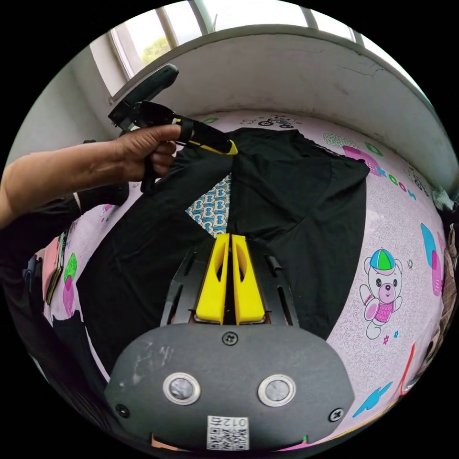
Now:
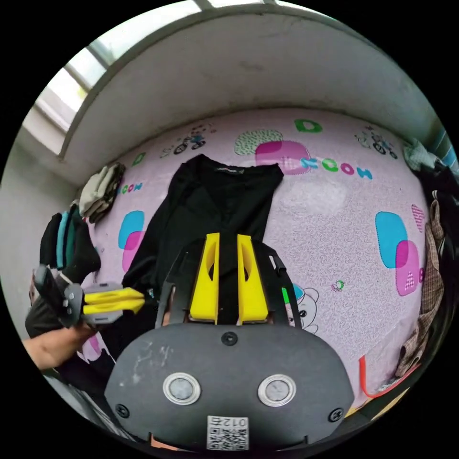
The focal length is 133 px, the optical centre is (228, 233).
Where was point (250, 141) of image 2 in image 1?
[336, 140]
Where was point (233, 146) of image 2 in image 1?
[322, 137]
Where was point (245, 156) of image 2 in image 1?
[335, 147]
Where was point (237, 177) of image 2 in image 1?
[334, 157]
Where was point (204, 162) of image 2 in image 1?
[300, 137]
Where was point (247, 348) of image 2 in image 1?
on the gripper
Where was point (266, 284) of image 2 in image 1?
on the gripper
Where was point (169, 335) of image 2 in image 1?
on the gripper
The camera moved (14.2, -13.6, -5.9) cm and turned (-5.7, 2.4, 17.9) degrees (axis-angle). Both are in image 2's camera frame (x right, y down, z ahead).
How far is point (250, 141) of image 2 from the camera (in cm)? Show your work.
Same point in image 1: (336, 140)
Lens distortion: too large to triangulate
Depth: about 29.0 cm
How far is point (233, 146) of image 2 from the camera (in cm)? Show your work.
Same point in image 1: (322, 137)
Lens distortion: too large to triangulate
Depth: about 29.9 cm
